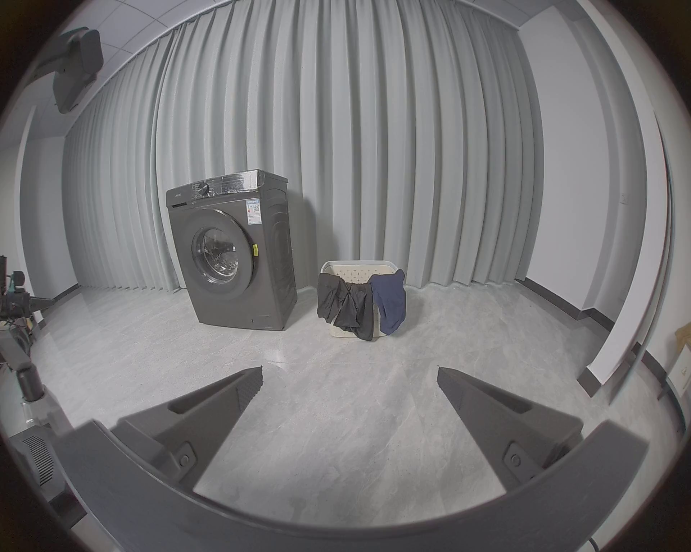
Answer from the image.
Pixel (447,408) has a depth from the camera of 55.6 cm.
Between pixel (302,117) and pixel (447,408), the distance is 180.9 cm.
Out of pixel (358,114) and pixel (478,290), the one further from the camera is pixel (478,290).
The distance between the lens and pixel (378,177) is 116.8 cm.
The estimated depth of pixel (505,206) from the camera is 126.0 cm.
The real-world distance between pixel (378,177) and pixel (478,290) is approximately 126.8 cm.
